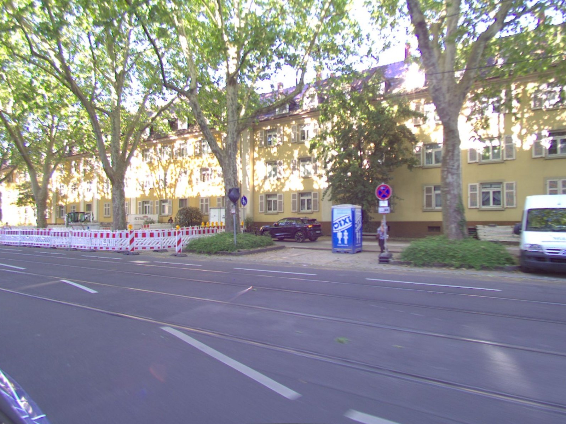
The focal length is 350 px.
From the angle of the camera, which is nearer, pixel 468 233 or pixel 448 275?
pixel 448 275

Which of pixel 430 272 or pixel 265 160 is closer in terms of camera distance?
pixel 430 272

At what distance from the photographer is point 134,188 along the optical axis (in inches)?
1616

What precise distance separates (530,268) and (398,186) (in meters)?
15.7

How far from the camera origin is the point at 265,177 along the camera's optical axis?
31.9 metres

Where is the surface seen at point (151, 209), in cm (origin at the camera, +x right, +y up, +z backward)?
(-1452, 26, -3936)

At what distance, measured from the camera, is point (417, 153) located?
24.7 meters

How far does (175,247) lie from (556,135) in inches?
886

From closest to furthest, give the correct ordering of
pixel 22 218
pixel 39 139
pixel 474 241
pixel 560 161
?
1. pixel 474 241
2. pixel 560 161
3. pixel 39 139
4. pixel 22 218

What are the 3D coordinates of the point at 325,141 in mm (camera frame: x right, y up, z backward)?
(3476, 5529, -28487)

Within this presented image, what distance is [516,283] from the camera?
8.48 metres

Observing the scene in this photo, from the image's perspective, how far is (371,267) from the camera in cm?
1205

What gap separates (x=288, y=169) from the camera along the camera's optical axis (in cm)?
3053

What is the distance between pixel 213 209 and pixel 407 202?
51.4 ft

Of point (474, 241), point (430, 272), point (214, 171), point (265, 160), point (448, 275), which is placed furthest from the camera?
point (214, 171)

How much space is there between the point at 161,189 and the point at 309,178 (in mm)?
17930

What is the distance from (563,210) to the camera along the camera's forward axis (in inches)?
407

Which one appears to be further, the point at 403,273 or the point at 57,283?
the point at 403,273

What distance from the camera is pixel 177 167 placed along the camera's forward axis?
123 ft

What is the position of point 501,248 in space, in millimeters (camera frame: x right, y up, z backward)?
(6917, -1137, -11061)

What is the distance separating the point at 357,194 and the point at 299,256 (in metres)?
8.24

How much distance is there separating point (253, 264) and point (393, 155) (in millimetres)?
15609

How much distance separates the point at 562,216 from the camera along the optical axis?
10941 millimetres
